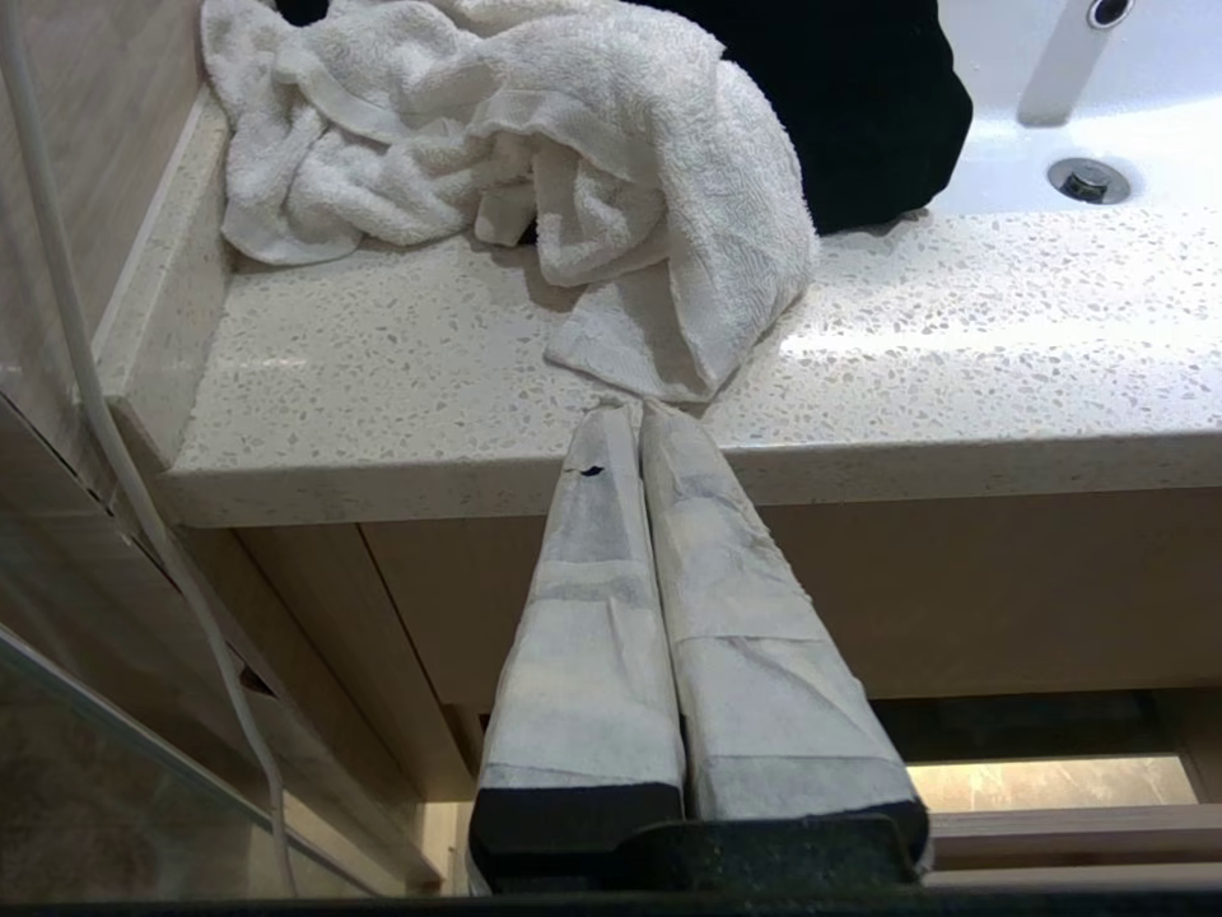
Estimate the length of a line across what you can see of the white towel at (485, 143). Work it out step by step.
Actual size ≈ 27.6 cm
Edges: (204, 45), (813, 259)
Size in the image = √((813 - 204)² + (259 - 45)²) = 646 px
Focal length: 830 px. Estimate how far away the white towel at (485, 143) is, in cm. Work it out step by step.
Distance from the camera = focal length × actual size / size in the image = 830 × 27.6 / 646 = 35.5 cm
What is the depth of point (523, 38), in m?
0.32
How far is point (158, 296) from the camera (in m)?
0.29
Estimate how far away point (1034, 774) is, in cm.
82.8
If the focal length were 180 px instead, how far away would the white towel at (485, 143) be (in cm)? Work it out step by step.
Distance from the camera = focal length × actual size / size in the image = 180 × 27.6 / 646 = 7.7 cm
